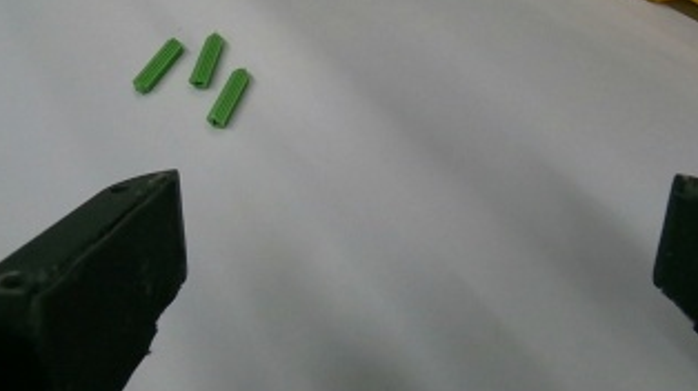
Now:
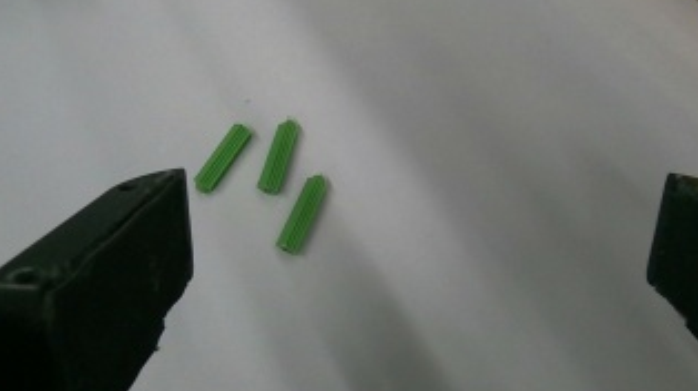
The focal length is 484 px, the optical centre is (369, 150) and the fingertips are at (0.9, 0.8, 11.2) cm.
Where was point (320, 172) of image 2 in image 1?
[243, 67]
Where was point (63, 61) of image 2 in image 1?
[10, 9]
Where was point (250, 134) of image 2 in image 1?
[181, 48]
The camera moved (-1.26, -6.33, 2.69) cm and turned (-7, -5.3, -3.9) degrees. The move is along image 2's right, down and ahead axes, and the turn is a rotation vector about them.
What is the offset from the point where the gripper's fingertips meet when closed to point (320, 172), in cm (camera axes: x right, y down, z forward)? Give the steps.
In image 1: (243, 67)
Lens distortion: small
With the camera's turn undone = (243, 67) rotated by (7, 5.3, 3.9) degrees = (295, 0)
Shift in y = 0 - 172 = -172 px
Pixels from centre = 0 - 150 = -150 px
Depth = (focal length * move down - pixels from centre * move ahead) / shift = (484 * (-6.33) - (-150) * 2.69) / (-172) = (-3063.72 - (-403.5)) / (-172) = -2660.22 / (-172) = 15.5 cm
Right of the camera = (x - centre x) * depth / focal length = (320 - 369) * 15.5 / 484 = -1.6 cm
Down from the camera = (y - centre y) * depth / focal length = (172 - 150) * 15.5 / 484 = 0.7 cm
From the fingertips = (right, down, depth) - fingertips = (-1.6, 0.7, 15.5) - (0.9, 0.8, 11.2) = (-2.5, -0.1, 4.3) cm
If I closed now, would that point be between the fingertips? no
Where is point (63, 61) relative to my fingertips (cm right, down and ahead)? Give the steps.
In image 1: (10, 9)
Lens distortion: small
With the camera's turn undone = (10, 9) rotated by (7, 5.3, 3.9) degrees = (73, -70)
Shift in y = -70 - 61 = -131 px
Pixels from centre = -70 - 150 = -220 px
Depth = (focal length * move down - pixels from centre * move ahead) / shift = (484 * (-6.33) - (-220) * 2.69) / (-131) = (-3063.72 - (-591.8)) / (-131) = -2471.92 / (-131) = 18.9 cm
Right of the camera ~ -12.1 cm
Down from the camera ~ -3.5 cm
From the fingertips = (right, down, depth) - fingertips = (-12.1, -3.5, 18.9) - (0.9, 0.8, 11.2) = (-13.0, -4.3, 7.7) cm
If I closed now, would that point be between the fingertips? no
